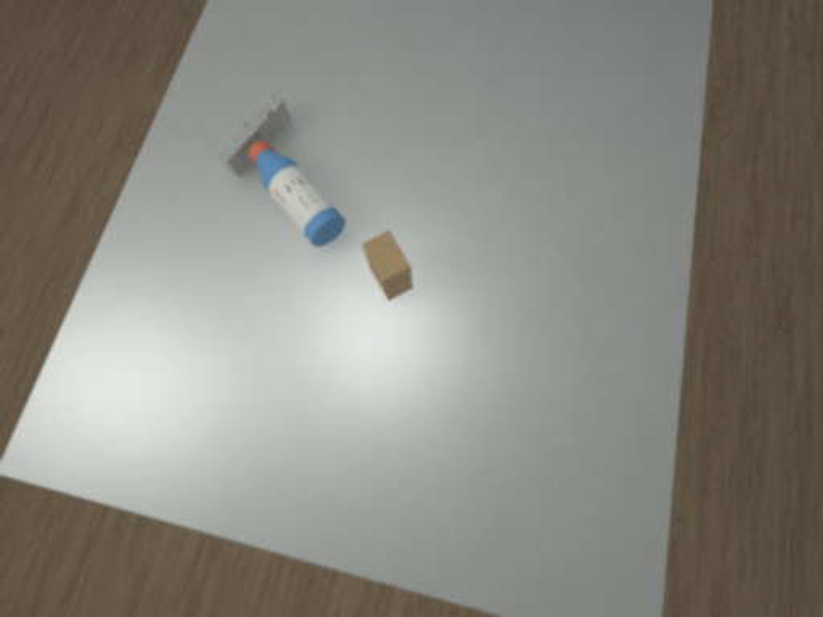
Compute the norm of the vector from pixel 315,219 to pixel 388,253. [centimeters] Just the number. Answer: 10.3
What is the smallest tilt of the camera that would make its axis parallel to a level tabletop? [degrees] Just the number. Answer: 75
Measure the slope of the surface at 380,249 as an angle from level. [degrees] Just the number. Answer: 0
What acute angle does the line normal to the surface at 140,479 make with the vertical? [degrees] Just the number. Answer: 0
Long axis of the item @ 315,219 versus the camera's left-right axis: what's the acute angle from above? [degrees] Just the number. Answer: 50
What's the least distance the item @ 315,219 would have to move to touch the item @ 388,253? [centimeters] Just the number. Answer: 5.8
